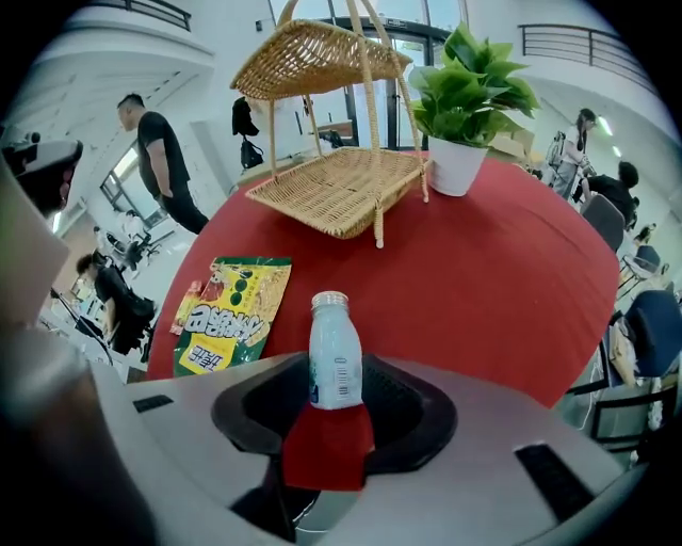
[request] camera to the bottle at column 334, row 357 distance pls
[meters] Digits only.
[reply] 0.090
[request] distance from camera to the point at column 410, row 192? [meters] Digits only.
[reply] 0.265
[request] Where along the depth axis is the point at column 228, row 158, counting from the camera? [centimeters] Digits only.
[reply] 214.8
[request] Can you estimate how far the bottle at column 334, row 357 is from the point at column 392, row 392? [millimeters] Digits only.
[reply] 39
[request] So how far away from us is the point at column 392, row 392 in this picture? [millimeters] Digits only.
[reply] 62
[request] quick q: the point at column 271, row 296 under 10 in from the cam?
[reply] yes
